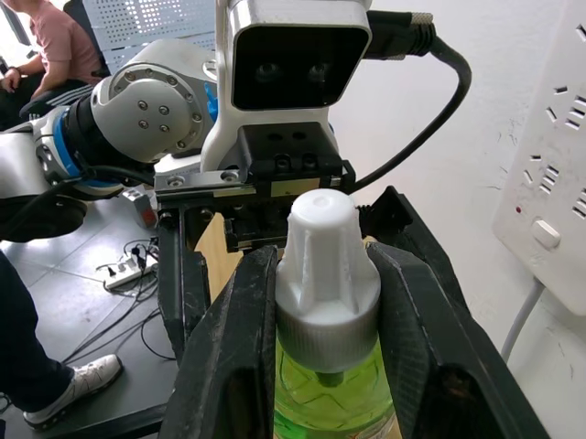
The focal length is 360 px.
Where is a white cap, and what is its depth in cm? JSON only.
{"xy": [328, 279], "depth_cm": 7.8}
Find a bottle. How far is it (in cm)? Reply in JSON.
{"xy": [332, 395], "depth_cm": 9.7}
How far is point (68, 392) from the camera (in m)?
0.960
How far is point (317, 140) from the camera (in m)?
0.145
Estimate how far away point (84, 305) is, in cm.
125.7
